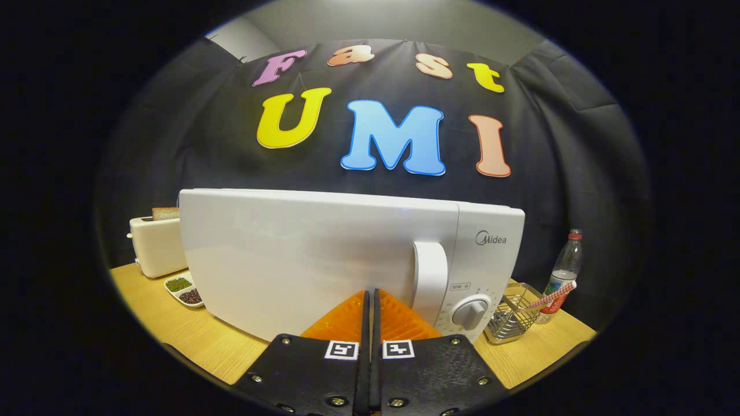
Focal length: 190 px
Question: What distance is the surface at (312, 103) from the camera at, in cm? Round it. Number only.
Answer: 60

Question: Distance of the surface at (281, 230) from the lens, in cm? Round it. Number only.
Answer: 13

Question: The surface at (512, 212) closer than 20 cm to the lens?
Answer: yep

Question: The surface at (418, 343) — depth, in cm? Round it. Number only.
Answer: 6

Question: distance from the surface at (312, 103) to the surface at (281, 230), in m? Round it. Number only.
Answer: 0.69

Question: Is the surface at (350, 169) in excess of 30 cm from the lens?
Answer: yep

